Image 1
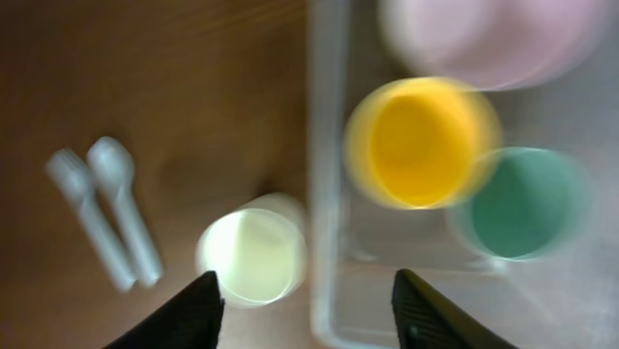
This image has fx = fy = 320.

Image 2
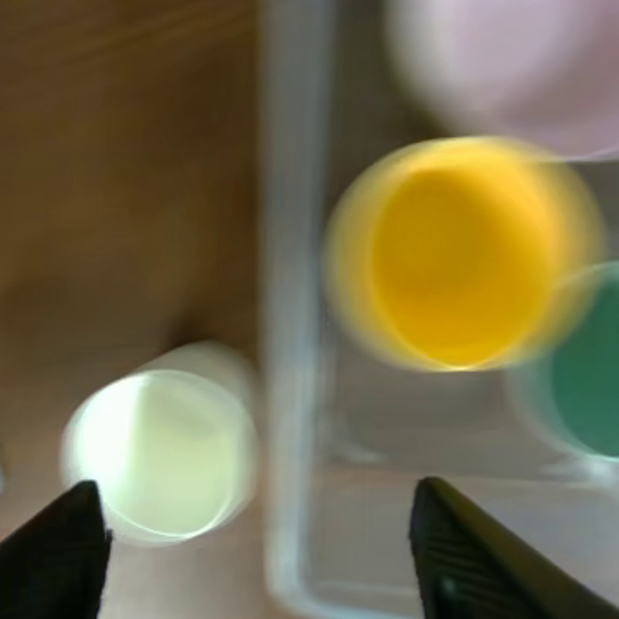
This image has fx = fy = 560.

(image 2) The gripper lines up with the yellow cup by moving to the right.
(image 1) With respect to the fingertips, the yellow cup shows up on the right side of the frame.
